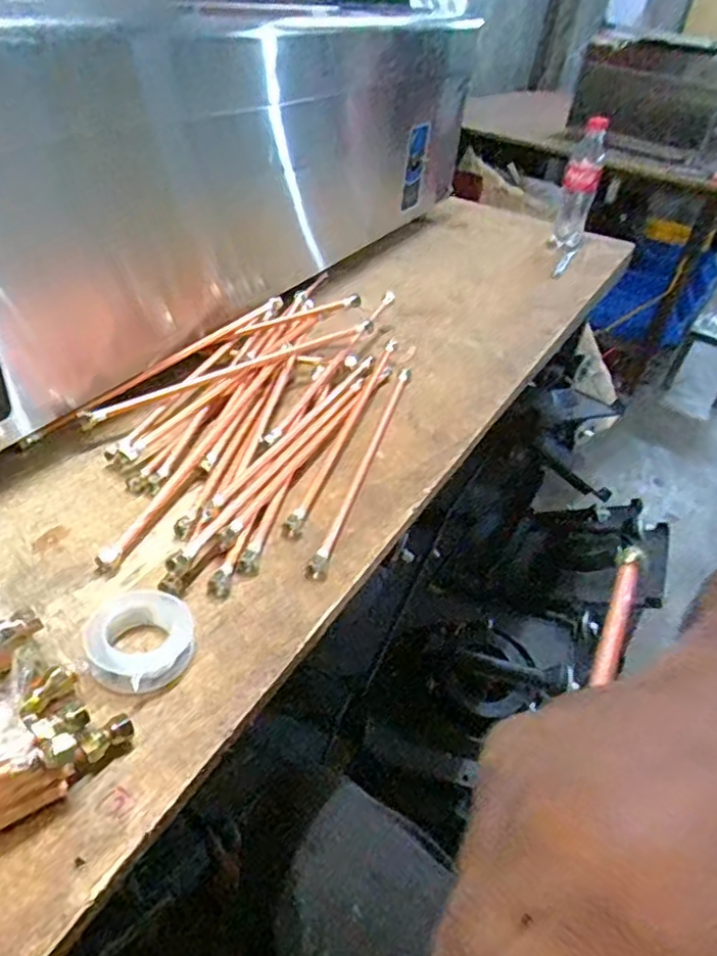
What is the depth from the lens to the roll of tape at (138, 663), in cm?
38.9
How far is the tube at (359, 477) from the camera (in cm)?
56.7
